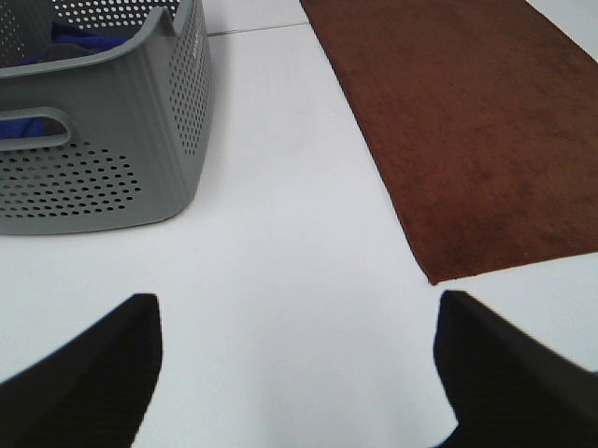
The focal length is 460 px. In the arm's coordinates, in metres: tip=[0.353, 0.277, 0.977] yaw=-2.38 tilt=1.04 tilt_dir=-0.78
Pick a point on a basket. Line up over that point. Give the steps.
Basket: at (113, 159)
Spot straight below the gripper: below the image
Offset right in the image ≈ -0.152 m
Offset up in the image ≈ 0.213 m
Image right, in the arm's axes = (cos(yaw), sin(yaw)) = (cos(-2.38), sin(-2.38)) = (-0.724, -0.690)
Image up, in the arm's axes = (-sin(yaw), cos(yaw)) = (0.690, -0.724)
Move = offset right · image right + offset up · image up = -0.152 · (-0.724, -0.690) + 0.213 · (0.690, -0.724) = (0.257, -0.049) m
Goal = tip + move = (0.353, 0.277) + (0.257, -0.049) = (0.610, 0.228) m
Length of the move = √(0.257² + (-0.049)²) = 0.262 m
Lined up before the move (within 0.02 m)? 0.262 ≥ 0.02, so no
